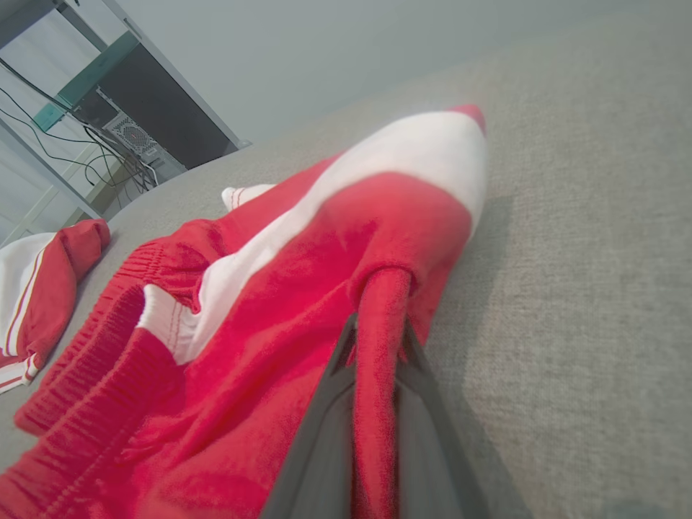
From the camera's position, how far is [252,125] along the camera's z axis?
0.701 m

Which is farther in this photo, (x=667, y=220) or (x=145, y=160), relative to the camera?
(x=145, y=160)

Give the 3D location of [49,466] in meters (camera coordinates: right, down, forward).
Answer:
(-0.102, 0.071, 0.125)

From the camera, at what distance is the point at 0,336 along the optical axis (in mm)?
309

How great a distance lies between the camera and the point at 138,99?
3.218ft

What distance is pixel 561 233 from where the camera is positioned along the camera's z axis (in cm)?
11.2

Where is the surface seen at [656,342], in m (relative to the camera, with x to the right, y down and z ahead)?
(0.075, 0.020, 0.080)

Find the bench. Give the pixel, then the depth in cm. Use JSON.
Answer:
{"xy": [632, 288], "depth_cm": 9.0}

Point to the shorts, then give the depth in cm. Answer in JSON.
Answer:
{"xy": [257, 346], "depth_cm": 12.0}

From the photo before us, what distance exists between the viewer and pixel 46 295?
310 mm

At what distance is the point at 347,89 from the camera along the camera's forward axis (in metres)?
0.563

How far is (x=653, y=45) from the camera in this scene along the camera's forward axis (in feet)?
0.500

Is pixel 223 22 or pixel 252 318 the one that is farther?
pixel 223 22

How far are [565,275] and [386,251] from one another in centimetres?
6.0

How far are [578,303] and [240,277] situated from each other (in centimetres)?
10.8

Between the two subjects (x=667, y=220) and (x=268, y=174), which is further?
(x=268, y=174)

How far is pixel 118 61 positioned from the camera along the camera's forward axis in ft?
3.046

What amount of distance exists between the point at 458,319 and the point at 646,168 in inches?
3.24

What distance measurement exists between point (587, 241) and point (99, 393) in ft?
0.563
